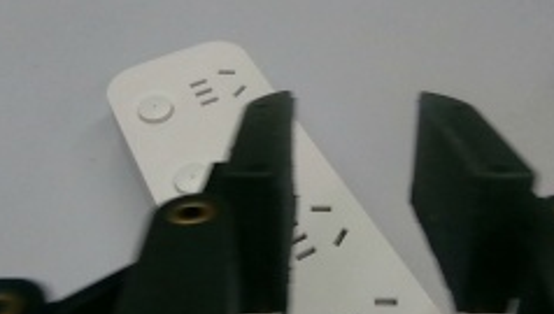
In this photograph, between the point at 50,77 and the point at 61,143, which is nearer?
the point at 61,143

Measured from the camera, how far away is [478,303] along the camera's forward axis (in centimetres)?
8.6

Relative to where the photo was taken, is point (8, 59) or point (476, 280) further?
point (8, 59)

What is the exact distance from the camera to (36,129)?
0.854ft

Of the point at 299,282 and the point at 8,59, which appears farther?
the point at 8,59

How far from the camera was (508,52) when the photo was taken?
288mm

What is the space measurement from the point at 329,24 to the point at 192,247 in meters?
0.257

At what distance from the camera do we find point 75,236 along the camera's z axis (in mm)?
223

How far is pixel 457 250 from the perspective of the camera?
87mm

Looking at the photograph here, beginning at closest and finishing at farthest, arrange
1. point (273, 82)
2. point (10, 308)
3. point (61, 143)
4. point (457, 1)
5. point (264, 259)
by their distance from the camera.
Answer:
point (10, 308) < point (264, 259) < point (61, 143) < point (273, 82) < point (457, 1)

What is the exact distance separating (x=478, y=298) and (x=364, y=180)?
151 millimetres

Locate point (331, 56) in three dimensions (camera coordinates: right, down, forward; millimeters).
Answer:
(32, -57, 289)

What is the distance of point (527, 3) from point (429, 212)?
27.7cm

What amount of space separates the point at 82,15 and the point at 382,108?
0.191 metres

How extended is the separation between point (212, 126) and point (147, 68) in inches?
1.90

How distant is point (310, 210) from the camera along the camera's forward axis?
0.190 metres

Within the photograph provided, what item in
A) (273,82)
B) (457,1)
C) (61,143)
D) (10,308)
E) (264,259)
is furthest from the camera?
(457,1)

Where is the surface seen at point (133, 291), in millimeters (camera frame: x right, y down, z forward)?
(-17, 17, 64)

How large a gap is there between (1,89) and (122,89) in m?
0.090

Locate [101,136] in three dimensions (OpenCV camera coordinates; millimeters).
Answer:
(-86, -10, 256)

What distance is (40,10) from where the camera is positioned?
12.60 inches

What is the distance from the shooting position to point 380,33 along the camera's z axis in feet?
0.985

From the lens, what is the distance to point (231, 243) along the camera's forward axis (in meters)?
0.074
